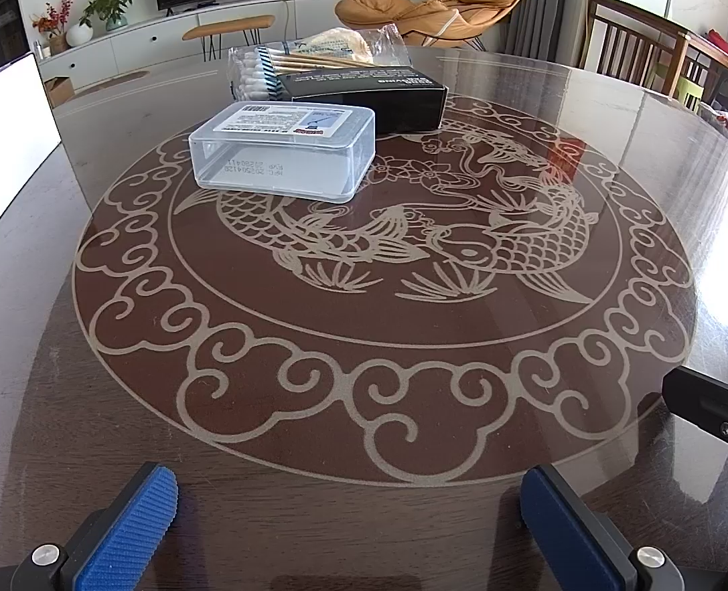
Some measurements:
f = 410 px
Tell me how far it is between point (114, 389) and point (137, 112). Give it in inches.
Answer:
12.6
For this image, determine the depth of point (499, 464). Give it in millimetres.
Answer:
116
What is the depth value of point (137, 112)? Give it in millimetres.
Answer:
329
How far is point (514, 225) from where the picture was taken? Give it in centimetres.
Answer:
20.1
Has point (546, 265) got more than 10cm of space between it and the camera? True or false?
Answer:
True
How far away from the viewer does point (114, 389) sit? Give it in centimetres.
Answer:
12.8
